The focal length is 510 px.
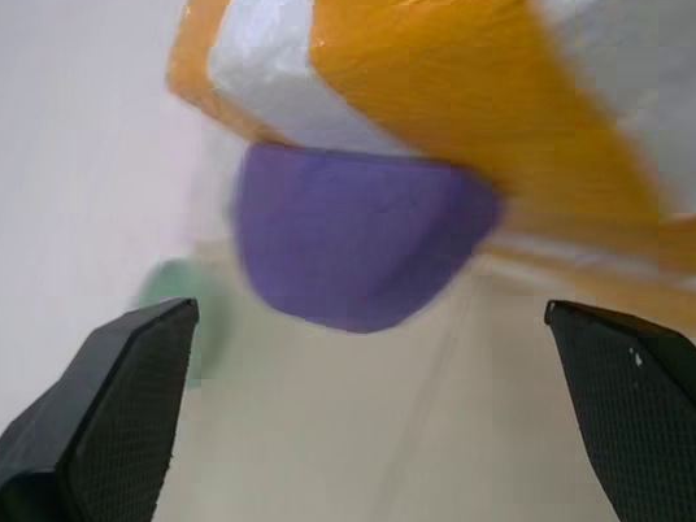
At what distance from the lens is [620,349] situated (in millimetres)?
80

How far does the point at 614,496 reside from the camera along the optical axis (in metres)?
0.079

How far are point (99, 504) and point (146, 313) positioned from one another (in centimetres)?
3.4

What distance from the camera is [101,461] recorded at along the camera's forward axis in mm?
60

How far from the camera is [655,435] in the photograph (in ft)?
0.233

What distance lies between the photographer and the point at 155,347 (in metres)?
0.078

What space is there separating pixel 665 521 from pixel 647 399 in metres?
0.016

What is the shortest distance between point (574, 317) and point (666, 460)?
0.094ft

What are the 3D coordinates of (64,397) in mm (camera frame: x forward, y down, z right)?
(62, 17, -36)

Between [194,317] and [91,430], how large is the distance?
0.039 metres

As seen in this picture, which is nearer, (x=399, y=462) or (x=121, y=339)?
(x=121, y=339)

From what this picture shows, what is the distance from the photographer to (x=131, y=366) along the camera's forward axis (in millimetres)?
69

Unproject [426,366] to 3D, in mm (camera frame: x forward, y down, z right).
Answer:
(290, 60, 44)

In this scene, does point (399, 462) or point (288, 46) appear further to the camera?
point (399, 462)

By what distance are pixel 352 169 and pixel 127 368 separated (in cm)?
5.2

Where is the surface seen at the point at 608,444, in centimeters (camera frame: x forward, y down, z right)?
(8.2, 2.9, 4.1)

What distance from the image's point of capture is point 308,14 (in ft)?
0.228

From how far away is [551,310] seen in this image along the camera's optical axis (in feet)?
0.319

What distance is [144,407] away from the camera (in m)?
0.072
